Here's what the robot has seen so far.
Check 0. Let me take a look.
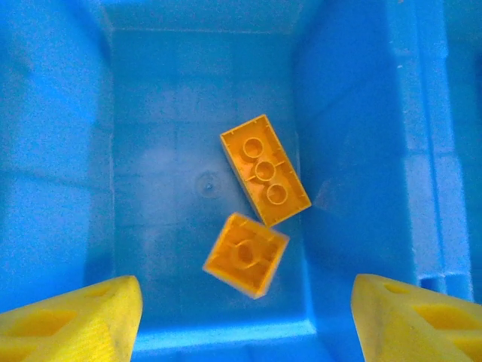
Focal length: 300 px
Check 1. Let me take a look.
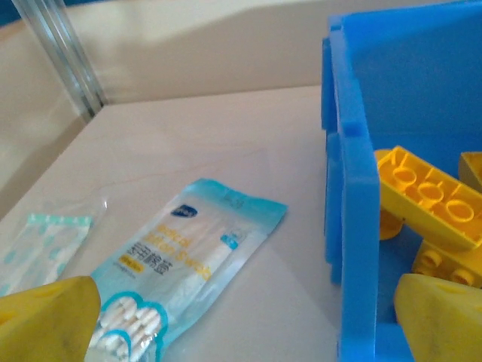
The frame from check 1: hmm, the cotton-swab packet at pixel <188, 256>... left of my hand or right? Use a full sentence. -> With respect to the fingers, the cotton-swab packet at pixel <188, 256> is located on the left.
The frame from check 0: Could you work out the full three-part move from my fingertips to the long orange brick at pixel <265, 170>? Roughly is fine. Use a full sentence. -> Reaching the long orange brick at pixel <265, 170> means the fingers travel 1 cm right, 0 cm up and 9 cm forward.
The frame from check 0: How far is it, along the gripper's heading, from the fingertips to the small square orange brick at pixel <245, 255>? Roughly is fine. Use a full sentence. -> The fingertips would draw level with the small square orange brick at pixel <245, 255> after a forward move of 6 cm.
